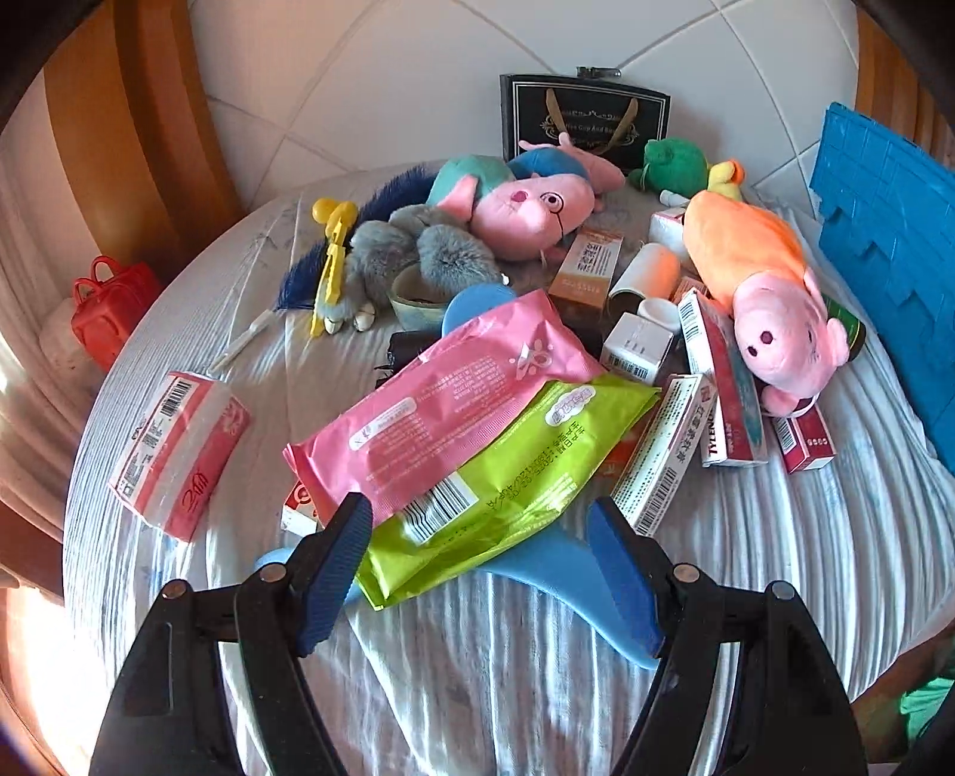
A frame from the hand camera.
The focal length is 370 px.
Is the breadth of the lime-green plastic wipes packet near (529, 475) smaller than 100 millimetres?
yes
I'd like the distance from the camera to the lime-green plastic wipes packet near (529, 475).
15.9 centimetres
